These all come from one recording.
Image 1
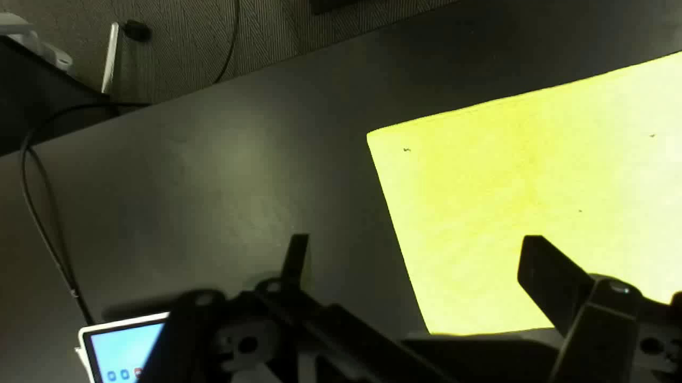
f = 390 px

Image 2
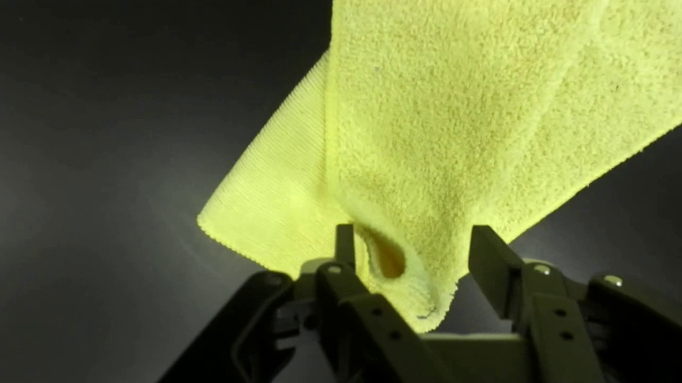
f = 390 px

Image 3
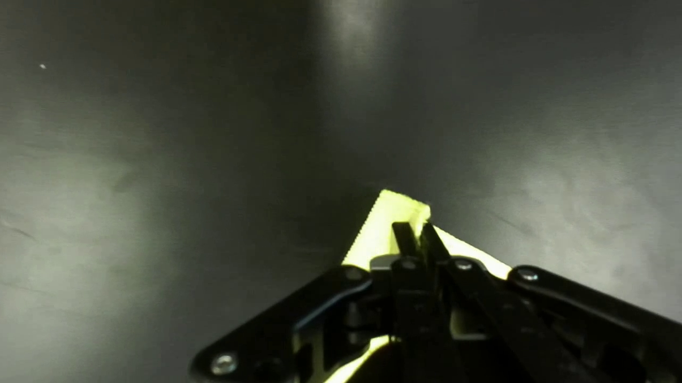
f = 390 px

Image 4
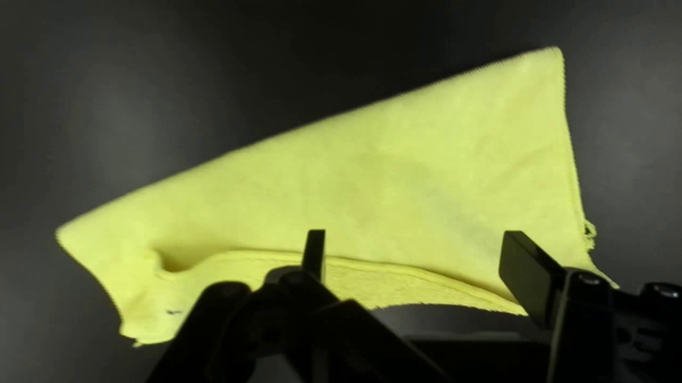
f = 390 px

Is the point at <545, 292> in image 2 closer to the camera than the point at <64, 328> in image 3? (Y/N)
Y
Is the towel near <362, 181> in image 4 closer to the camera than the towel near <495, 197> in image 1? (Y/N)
Y
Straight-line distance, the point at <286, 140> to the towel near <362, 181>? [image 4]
5.9 centimetres
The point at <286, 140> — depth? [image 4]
26.6 centimetres
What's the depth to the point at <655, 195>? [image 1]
44.7 centimetres
